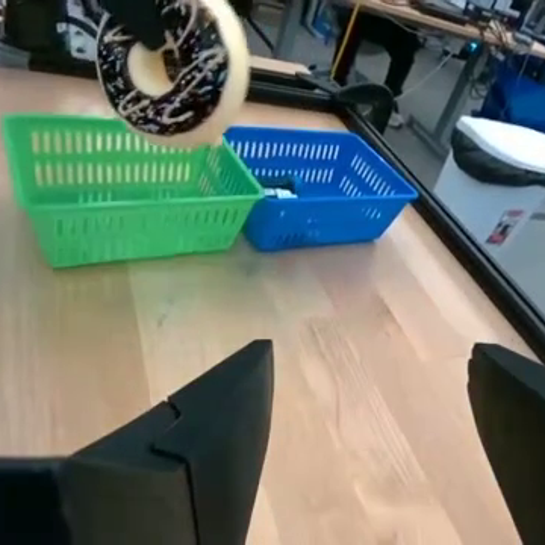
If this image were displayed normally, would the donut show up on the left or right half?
left
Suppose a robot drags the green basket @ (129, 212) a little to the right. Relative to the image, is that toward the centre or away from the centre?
toward the centre
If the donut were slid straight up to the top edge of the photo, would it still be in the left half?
yes
